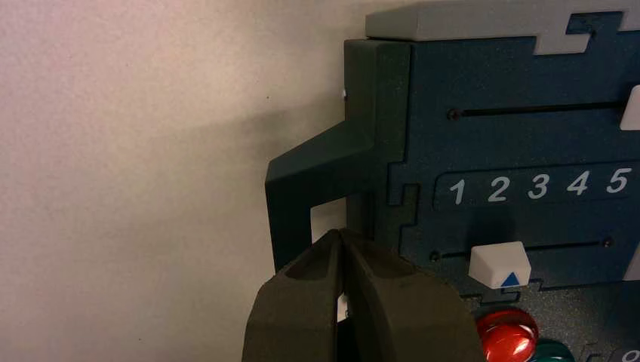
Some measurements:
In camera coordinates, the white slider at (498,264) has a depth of 108 millimeters.
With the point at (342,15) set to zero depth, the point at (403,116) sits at -36 millimeters.
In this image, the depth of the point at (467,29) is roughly 87 millimeters.
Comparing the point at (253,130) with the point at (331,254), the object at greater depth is the point at (253,130).
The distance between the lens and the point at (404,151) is 101 millimeters.
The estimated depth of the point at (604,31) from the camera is 89 millimeters.
